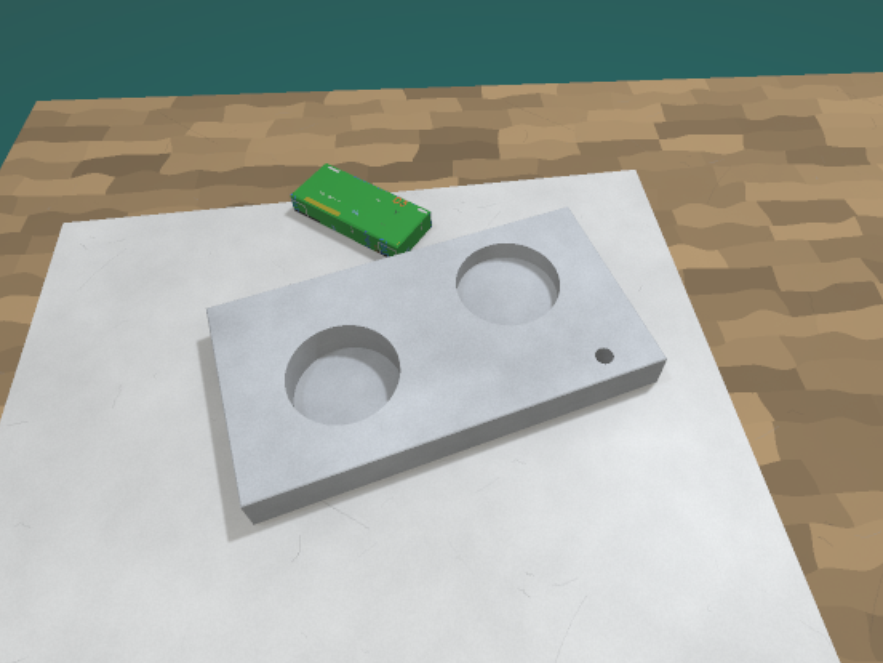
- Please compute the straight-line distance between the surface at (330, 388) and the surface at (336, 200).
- ~97 mm
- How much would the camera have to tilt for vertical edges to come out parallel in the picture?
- ~56°
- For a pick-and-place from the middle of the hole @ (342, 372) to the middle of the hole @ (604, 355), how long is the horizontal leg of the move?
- ~102 mm
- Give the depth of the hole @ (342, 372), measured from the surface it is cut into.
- ~17 mm
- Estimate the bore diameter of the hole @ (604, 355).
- ~7 mm
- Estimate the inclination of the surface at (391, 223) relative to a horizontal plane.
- ~0°
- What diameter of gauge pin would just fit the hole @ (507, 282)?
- ~44 mm
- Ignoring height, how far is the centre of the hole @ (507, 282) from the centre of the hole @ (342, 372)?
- ~79 mm
